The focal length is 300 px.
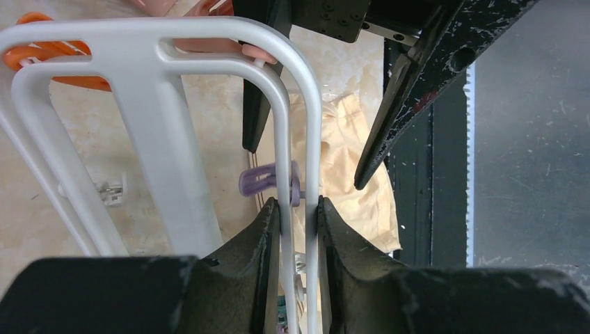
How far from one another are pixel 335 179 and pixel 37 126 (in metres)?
0.27

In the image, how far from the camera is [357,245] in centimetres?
8.8

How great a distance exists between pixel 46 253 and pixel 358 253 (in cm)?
33.0

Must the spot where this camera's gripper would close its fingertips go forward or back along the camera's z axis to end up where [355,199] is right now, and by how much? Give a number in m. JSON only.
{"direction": "forward", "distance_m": 0.204}

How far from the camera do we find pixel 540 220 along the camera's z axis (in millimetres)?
420

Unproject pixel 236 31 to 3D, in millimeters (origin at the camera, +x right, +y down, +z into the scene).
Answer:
(-21, -44, 98)

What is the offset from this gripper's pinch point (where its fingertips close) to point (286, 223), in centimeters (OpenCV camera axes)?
(-0.6, 0.6, -1.5)

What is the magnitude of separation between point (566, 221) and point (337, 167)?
365 mm

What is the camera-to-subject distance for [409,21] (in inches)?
6.10

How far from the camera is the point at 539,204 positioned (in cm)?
42.1

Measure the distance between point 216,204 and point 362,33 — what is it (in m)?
0.27

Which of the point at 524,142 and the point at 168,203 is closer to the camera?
the point at 168,203

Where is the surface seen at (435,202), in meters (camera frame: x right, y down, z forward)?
(0.172, 0.045, 0.380)

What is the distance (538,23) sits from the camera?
43.2 centimetres

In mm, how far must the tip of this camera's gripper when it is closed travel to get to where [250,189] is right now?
38

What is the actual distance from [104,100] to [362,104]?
0.28 metres

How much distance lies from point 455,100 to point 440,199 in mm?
131

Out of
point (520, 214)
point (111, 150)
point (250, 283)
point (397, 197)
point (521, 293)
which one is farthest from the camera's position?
point (520, 214)

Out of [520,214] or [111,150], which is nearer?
[111,150]

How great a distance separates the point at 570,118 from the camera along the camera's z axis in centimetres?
44.0

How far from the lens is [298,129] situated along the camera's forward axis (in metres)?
0.32

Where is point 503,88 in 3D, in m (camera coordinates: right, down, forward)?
(0.283, -0.109, 0.413)

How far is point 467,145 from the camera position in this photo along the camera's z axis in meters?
0.40

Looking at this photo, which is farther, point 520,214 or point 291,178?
point 520,214

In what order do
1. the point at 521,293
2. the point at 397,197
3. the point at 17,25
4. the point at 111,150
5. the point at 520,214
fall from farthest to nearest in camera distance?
the point at 520,214
the point at 397,197
the point at 111,150
the point at 17,25
the point at 521,293

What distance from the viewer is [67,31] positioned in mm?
107

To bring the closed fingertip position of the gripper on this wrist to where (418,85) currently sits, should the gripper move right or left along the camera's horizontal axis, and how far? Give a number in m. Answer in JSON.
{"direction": "right", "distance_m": 0.048}
